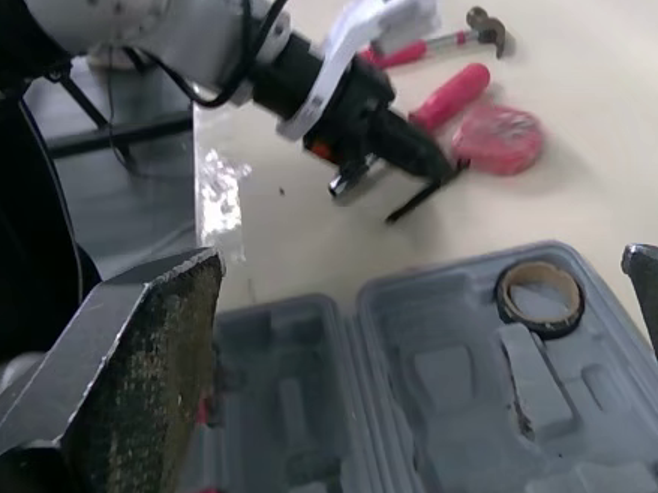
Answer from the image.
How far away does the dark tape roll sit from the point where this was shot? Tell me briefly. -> The z-distance from the camera to the dark tape roll is 30.7 centimetres.
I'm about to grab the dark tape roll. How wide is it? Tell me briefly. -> The dark tape roll has a width of 4.3 centimetres.
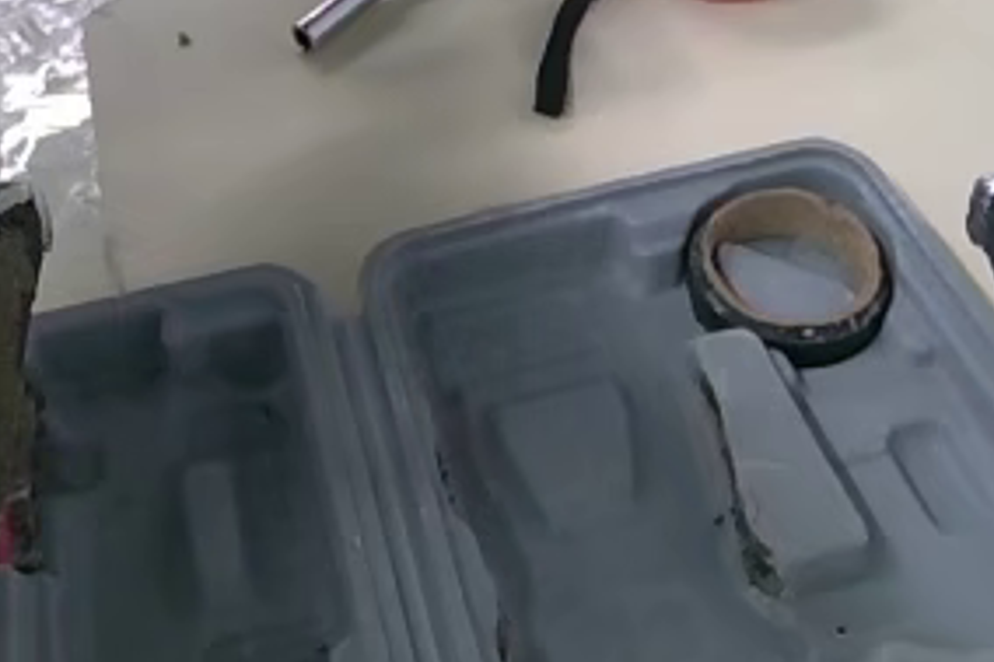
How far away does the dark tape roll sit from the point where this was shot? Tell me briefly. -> The z-distance from the camera to the dark tape roll is 30.6 centimetres.
